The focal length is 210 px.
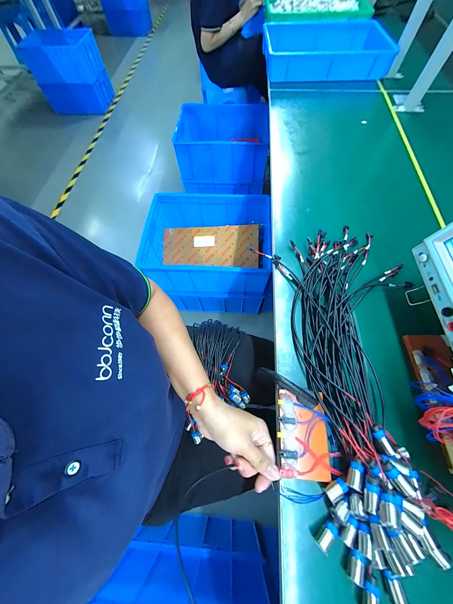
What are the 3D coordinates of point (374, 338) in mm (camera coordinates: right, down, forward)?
(288, 71, 414)

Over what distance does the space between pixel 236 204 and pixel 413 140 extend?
680 mm

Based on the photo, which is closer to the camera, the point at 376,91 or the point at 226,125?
the point at 376,91

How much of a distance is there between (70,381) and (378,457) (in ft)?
1.265

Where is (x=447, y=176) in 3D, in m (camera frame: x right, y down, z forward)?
(0.822, -0.467, 0.788)

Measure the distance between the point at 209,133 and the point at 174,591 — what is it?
206.8cm

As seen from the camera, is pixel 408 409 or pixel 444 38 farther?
pixel 444 38

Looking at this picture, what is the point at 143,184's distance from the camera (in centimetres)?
184.4

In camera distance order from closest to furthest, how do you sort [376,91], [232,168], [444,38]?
[444,38], [376,91], [232,168]

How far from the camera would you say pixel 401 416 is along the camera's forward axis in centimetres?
35.7

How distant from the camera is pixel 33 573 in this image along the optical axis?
15.1 cm

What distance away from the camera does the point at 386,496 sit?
25.4 centimetres

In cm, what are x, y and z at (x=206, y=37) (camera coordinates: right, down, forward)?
(-11.0, -144.7, 116.0)

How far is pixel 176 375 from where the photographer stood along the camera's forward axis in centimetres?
33.3

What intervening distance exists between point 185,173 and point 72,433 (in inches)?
55.61

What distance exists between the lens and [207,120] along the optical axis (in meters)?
1.375

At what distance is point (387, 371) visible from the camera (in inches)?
15.58

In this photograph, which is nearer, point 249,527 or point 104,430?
point 104,430

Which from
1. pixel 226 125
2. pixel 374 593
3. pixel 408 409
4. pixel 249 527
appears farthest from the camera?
pixel 226 125

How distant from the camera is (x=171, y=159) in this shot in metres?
1.842

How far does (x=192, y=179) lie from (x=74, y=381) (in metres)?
1.408

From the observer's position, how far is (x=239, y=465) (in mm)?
287

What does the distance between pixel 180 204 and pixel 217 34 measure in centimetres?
102.2
